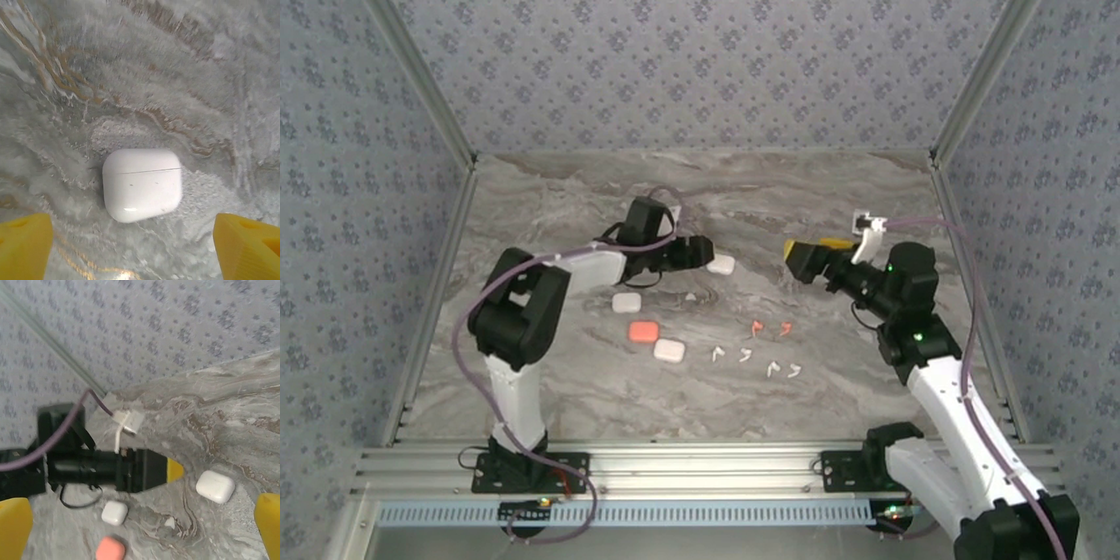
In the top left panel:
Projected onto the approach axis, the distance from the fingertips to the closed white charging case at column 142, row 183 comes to 4cm.
